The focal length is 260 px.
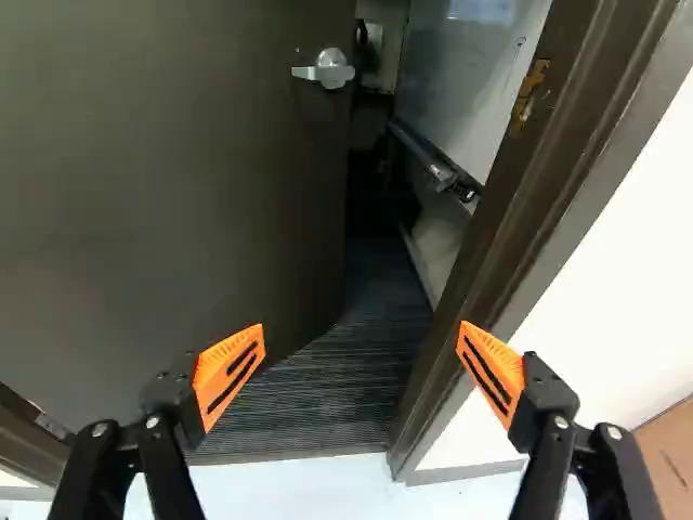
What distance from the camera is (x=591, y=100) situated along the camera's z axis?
0.202 metres

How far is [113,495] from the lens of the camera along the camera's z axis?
90mm

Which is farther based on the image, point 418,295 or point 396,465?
point 418,295

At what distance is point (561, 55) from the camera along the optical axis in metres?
0.222

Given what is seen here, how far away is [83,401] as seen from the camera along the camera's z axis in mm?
632

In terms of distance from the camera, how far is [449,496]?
79.7cm

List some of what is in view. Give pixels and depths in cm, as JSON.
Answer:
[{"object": "lever handle", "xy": [327, 70], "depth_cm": 55.6}, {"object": "dark door", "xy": [174, 184], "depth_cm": 52.8}]

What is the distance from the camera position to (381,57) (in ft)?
8.963

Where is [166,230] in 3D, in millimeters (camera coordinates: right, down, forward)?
(-415, -87, 562)

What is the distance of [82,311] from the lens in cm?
53.4

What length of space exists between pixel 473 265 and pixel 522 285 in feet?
0.255

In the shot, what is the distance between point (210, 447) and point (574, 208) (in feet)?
3.704

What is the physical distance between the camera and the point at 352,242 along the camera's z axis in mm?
1830

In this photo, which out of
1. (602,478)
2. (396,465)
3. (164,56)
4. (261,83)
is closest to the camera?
(602,478)

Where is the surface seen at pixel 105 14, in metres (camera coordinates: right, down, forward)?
(-0.364, -0.373, 0.350)

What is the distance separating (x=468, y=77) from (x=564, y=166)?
3.181ft

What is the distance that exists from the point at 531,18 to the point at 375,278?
1.200m

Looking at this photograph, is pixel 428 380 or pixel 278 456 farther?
pixel 278 456
